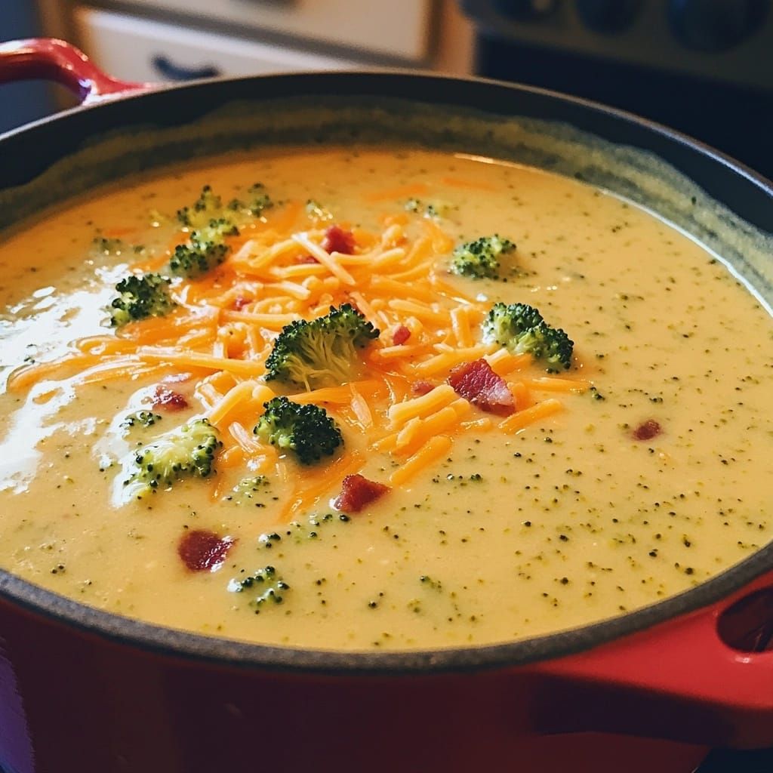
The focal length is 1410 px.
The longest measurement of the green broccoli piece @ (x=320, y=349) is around 1.3 inches.
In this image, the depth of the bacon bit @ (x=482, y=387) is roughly 15.6 inches.
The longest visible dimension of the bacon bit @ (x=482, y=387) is 0.8 inches.
